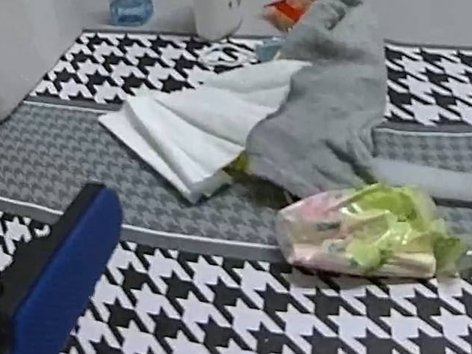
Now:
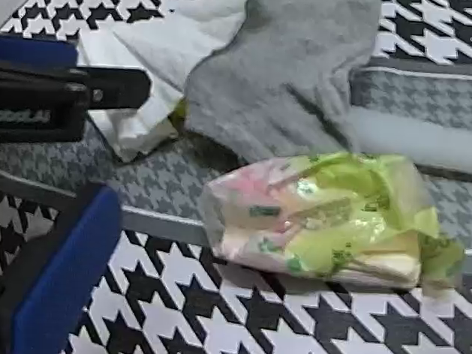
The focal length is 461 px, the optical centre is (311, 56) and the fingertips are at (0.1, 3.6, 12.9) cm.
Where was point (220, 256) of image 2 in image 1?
[295, 263]
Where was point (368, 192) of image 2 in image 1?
[398, 209]
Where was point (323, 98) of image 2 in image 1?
[354, 149]
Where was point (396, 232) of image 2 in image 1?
[420, 235]
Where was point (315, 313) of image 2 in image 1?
[364, 301]
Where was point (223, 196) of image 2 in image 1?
[292, 219]
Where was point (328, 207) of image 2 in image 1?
[370, 222]
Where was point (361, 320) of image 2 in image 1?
[398, 302]
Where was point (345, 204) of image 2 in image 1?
[382, 219]
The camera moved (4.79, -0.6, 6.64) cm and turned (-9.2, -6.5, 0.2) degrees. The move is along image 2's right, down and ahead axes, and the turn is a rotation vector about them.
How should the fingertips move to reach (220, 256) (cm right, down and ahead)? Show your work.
Match in image 1: (295, 263)
Lens distortion: significant, but it mostly cancels in the depth
With the camera's turn undone = (295, 263) rotated by (9.2, 6.5, -0.2) degrees = (347, 180)
Disparity in x = 347 − 220 = 127 px
Pixels from centre = 347 − 311 = 36 px
Depth = (focal length × move right − pixels from centre × move ahead) ÷ disparity = (461 × 4.79 − 36 × 6.64) ÷ 127 = (2208.19 − 239.04) ÷ 127 = 1969.15 ÷ 127 = 15.5 cm
Right of the camera ≈ -3.3 cm
Down from the camera ≈ 7.4 cm
Offset = (right, down, depth) − fingertips = (-3.3, 7.4, 15.5) − (0.1, 3.6, 12.9) = (-3.4, 3.8, 2.6) cm
Between the fingers? no
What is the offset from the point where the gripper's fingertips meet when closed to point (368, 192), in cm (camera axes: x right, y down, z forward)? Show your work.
Match in image 1: (398, 209)
Lens distortion: small
With the camera's turn undone = (398, 209) rotated by (9.2, 6.5, -0.2) degrees = (449, 133)
Disparity in x = 449 − 368 = 81 px
Pixels from centre = 449 − 311 = 138 px
Depth = (focal length × move right − pixels from centre × move ahead) ÷ disparity = (461 × 4.79 − 138 × 6.64) ÷ 81 = (2208.19 − 916.32) ÷ 81 = 1291.87 ÷ 81 = 15.9 cm
Right of the camera ≈ 2.0 cm
Down from the camera ≈ 4.9 cm
Offset = (right, down, depth) − fingertips = (2.0, 4.9, 15.9) − (0.1, 3.6, 12.9) = (1.9, 1.3, 3.0) cm
Between the fingers? no
